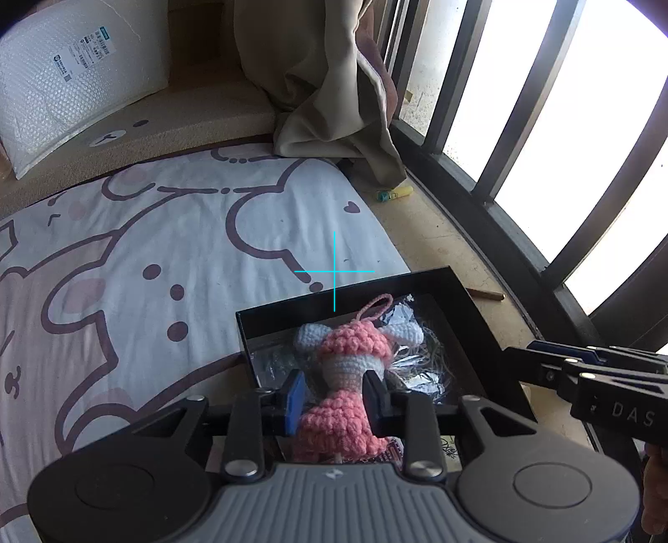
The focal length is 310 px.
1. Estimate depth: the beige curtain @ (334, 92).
354 mm
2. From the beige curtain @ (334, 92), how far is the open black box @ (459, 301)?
321 mm
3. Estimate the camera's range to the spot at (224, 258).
312 mm
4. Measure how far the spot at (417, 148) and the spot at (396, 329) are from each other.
350 mm
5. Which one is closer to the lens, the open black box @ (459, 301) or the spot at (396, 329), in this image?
the spot at (396, 329)
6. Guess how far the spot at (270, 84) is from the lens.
473 mm
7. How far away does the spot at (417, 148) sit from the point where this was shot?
437 mm
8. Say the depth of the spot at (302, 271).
321 mm
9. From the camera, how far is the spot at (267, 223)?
352 mm
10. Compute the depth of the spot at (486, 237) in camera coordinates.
368 mm
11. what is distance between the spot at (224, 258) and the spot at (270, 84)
404 mm
